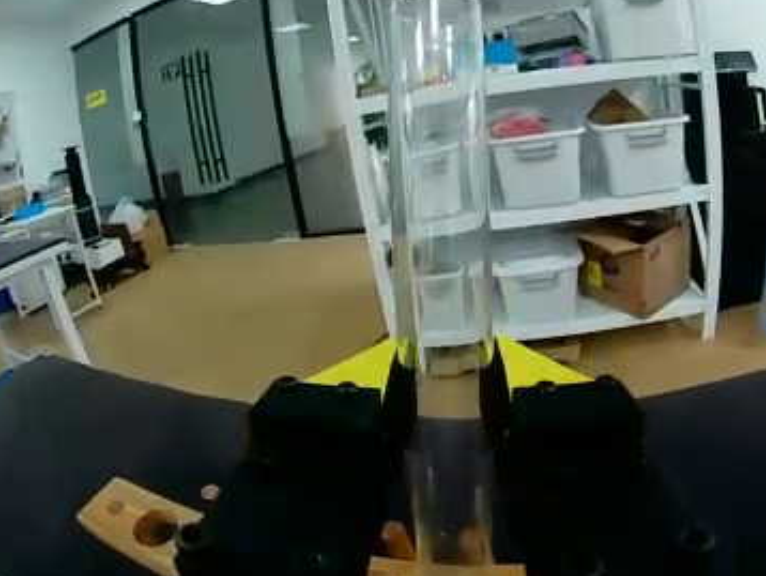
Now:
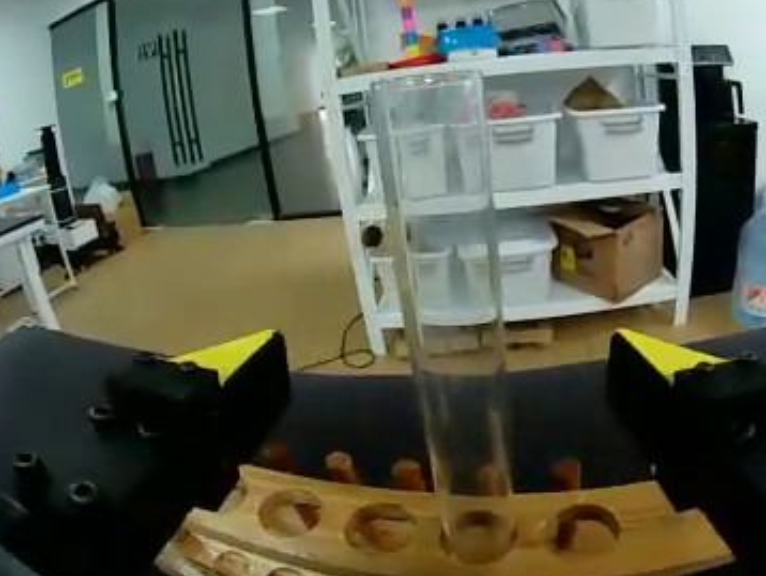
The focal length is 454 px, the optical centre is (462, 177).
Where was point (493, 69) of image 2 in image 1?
[514, 85]
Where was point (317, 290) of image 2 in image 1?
[344, 308]
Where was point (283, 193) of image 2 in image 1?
[309, 211]
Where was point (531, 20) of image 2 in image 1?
[552, 33]
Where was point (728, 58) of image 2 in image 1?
[752, 64]
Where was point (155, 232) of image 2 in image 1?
[181, 250]
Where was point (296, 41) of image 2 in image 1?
[319, 59]
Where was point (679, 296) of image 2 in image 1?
[707, 309]
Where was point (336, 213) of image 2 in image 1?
[362, 230]
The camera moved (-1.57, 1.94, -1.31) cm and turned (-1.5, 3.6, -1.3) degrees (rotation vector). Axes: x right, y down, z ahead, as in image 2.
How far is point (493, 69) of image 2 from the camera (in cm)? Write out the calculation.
Match in image 1: (514, 85)
Lens distortion: small
With the camera's turn undone = (514, 85) rotated by (1.5, -3.6, 1.3) degrees = (488, 74)
Shift in x = 488 − 493 = -5 px, too small to triangulate
Estimated depth ≈ 133.4 cm
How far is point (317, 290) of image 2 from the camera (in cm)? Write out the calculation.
Match in image 1: (344, 308)
Lens distortion: too large to triangulate
Estimated depth ≈ 218.8 cm
